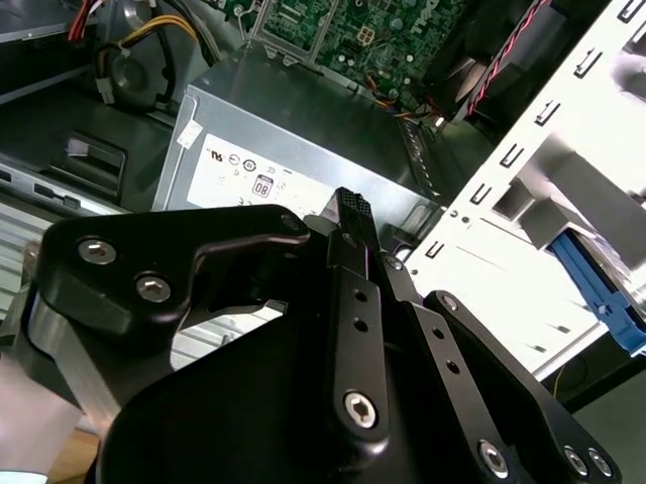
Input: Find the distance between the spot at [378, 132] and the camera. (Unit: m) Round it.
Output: 0.26m.
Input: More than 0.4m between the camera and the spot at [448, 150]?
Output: No.
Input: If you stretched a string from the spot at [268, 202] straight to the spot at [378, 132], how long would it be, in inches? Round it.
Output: 4in.
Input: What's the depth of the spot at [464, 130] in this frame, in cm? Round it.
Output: 25cm.
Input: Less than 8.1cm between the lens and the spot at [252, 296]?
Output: No.
